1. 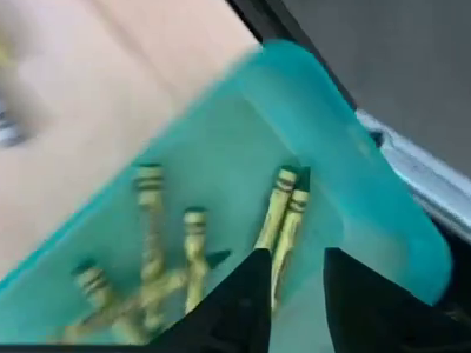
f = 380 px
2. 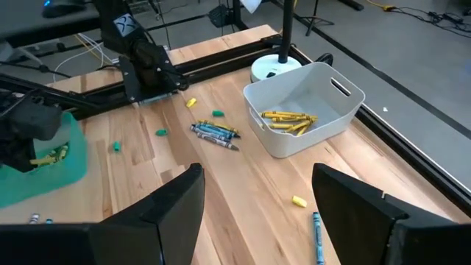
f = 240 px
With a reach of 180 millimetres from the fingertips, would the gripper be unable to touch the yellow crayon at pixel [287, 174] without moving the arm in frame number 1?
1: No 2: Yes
1
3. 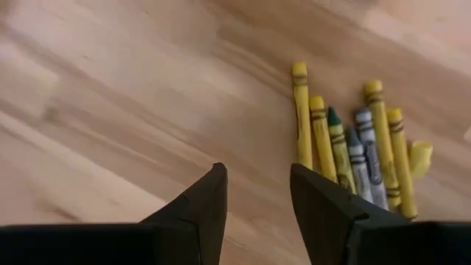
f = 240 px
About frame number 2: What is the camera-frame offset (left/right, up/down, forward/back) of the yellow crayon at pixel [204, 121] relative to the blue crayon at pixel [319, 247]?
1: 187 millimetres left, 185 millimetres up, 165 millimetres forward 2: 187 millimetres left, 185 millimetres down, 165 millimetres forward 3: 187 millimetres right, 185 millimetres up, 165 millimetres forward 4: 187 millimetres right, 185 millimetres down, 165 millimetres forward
1
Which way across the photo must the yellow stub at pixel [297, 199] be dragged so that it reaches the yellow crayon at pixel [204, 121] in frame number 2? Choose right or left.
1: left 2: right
1
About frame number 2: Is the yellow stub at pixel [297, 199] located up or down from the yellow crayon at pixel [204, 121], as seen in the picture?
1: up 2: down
2
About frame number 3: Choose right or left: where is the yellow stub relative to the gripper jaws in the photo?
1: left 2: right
2
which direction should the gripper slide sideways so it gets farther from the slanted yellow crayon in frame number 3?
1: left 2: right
1
